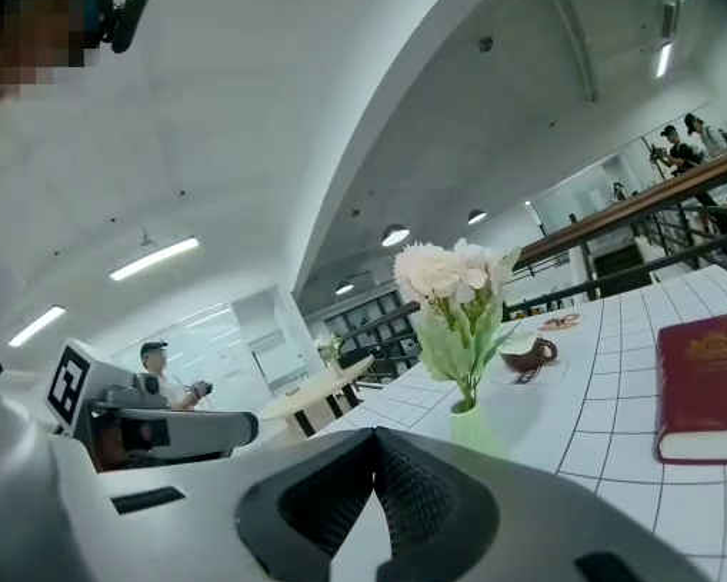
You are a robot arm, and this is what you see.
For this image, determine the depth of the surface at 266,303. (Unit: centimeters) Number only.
366.8
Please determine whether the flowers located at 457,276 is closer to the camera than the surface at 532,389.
yes
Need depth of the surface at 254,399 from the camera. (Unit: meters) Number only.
3.094
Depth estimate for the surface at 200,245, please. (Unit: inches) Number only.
121.2
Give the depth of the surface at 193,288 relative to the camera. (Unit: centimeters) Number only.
306.8
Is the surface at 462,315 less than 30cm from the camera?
yes
